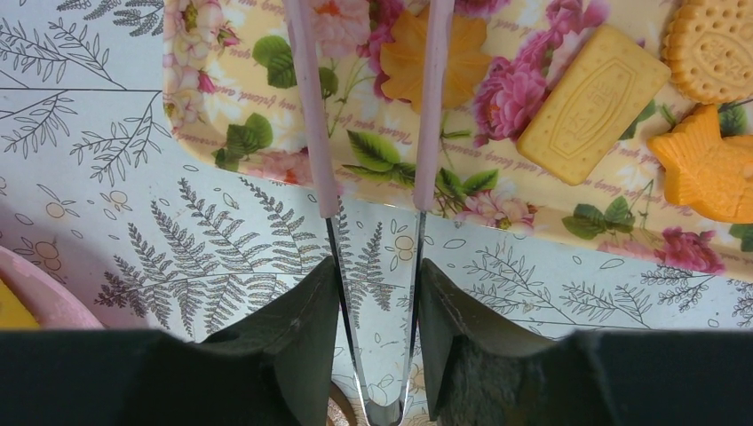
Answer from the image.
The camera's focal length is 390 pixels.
Prompt: Suppose the wrist-camera picture is spun 180 degrees. Of the orange star-like biscuit at [707, 161] or the stamped rectangular biscuit at [613, 80], which ends up closer to the image's top?
Response: the orange star-like biscuit

Prompt: In the camera's view, which direction should the gripper travel to reach the orange star-like biscuit at [707, 161], right or left?
Response: right

Prompt: Moving the stamped rectangular biscuit at [613, 80] the greatest distance sideways to touch a side border, which border, left or right, would it touch?
Response: left

